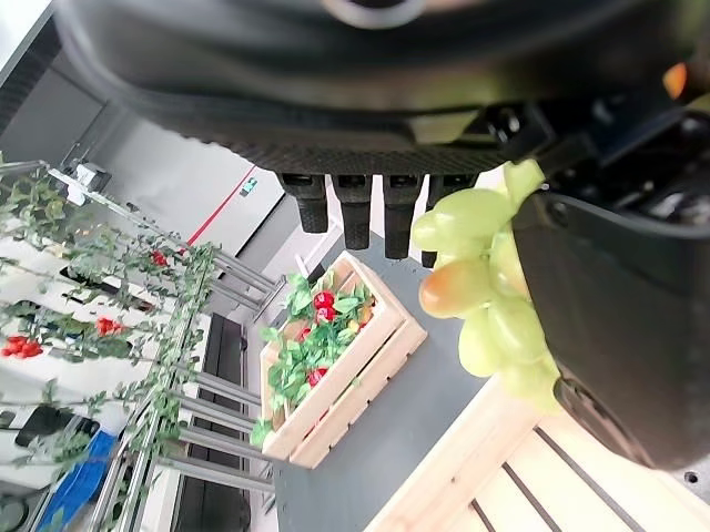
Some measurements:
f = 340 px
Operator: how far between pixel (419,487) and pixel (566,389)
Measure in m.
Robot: About 0.428 metres.
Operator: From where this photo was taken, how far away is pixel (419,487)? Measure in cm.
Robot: About 45.5 centimetres.
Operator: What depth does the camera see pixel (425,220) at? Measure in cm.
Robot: About 13.5 centimetres.
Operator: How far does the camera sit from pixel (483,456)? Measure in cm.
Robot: About 47.5 centimetres.
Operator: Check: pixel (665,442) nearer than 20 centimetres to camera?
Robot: Yes.
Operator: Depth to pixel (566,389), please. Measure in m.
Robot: About 0.104 metres.
